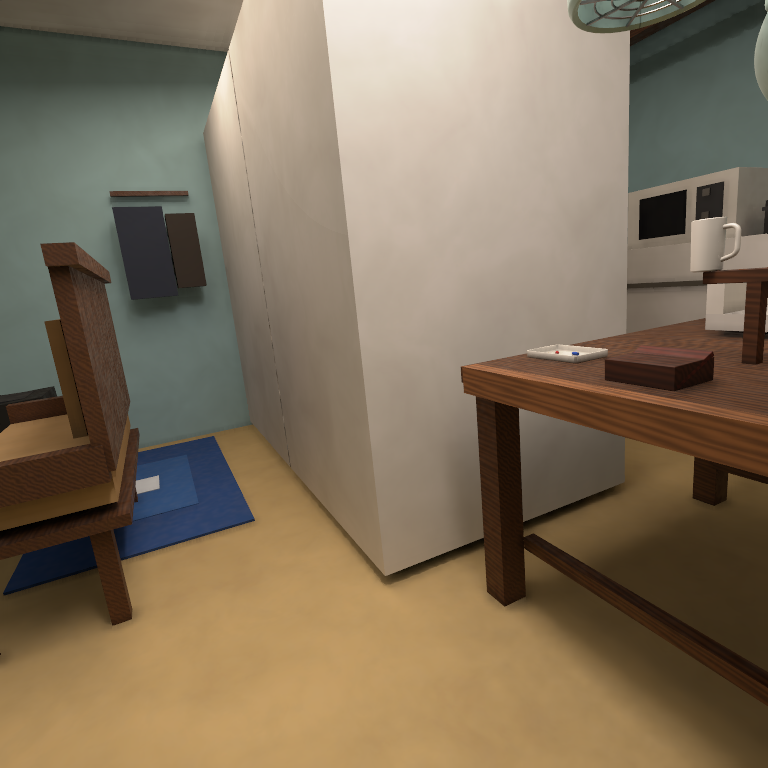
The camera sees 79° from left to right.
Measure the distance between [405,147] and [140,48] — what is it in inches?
114.94

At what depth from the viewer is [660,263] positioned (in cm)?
292.0

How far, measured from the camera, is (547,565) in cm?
167.7

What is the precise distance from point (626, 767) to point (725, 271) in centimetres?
111.1

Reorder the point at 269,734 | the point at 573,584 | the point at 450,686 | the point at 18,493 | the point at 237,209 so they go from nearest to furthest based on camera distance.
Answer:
the point at 269,734
the point at 450,686
the point at 18,493
the point at 573,584
the point at 237,209

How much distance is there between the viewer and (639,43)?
153.84 inches

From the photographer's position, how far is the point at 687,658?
1235 mm

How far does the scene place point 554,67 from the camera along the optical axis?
162.6 centimetres

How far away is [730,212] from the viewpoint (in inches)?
105.07

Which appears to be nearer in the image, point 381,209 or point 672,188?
point 381,209

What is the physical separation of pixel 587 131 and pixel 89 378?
1911 mm

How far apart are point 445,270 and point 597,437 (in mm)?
1044

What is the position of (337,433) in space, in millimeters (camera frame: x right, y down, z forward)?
(-181, 193, 1819)

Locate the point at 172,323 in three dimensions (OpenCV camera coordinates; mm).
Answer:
(-1595, -456, 3522)

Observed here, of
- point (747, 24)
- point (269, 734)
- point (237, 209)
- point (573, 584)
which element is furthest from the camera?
point (747, 24)

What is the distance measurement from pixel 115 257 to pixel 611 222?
3.160 metres

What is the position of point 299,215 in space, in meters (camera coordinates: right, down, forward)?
(-0.318, -0.634, 1.757)

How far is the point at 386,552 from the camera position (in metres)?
1.614

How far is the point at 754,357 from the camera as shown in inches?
41.89

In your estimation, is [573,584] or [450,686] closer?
[450,686]

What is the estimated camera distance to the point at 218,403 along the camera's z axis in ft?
12.322

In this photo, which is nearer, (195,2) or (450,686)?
(450,686)

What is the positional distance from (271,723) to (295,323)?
4.736ft
